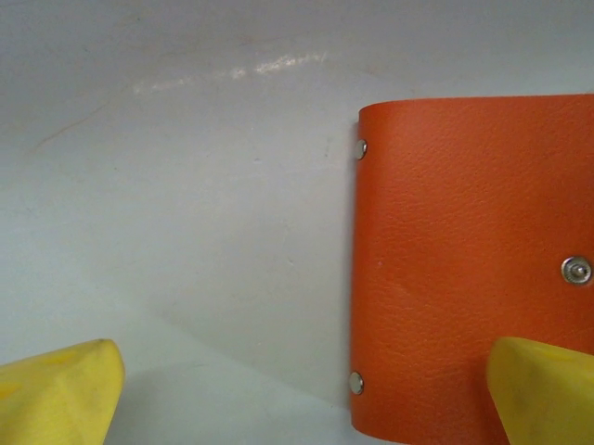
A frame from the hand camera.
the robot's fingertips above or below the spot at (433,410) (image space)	above
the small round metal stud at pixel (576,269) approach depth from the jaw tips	1.9 centimetres
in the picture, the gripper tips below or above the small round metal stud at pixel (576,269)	below
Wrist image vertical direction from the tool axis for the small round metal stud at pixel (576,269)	up
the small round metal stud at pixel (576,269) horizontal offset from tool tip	right by 7.9 centimetres
